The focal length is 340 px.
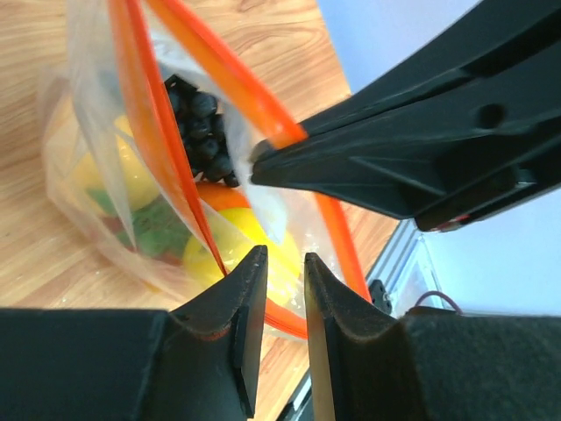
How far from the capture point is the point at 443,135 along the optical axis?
0.356 feet

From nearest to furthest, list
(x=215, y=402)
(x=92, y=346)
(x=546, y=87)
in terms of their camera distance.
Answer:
(x=92, y=346) < (x=215, y=402) < (x=546, y=87)

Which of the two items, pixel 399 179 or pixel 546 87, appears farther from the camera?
pixel 399 179

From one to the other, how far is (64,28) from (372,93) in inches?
10.88

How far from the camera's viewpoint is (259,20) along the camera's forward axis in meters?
0.434

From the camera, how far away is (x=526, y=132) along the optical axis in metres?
0.112

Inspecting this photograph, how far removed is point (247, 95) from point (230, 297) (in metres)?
0.065

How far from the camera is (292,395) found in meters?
0.415

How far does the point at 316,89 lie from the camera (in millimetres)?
509

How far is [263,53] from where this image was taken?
0.434m

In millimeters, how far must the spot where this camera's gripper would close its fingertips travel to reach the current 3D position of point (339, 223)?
35

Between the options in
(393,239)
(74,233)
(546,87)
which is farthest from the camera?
(393,239)

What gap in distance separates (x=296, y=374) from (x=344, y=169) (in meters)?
0.362

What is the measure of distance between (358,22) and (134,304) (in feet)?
1.838

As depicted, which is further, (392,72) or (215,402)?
(392,72)

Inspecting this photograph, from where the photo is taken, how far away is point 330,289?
0.098m

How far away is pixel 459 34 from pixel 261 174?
0.082 m

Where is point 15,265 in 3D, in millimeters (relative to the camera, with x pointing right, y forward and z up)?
(-187, 233, -36)

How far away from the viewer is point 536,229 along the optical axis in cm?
60.6

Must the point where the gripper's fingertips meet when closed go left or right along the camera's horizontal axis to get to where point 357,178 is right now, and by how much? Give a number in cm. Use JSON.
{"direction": "right", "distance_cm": 3.1}

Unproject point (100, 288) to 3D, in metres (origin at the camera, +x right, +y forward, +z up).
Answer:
(-0.148, 0.270, -0.060)

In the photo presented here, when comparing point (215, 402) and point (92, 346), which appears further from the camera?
point (215, 402)

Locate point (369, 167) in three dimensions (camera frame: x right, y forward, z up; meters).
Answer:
(0.032, 0.130, 0.018)

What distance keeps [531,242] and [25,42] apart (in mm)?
767

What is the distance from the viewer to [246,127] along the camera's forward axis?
4.88 inches

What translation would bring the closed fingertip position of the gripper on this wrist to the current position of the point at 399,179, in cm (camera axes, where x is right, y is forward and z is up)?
(4.5, -1.5, 3.2)

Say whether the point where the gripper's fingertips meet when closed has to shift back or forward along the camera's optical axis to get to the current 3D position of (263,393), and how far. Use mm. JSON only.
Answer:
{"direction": "forward", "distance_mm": 233}
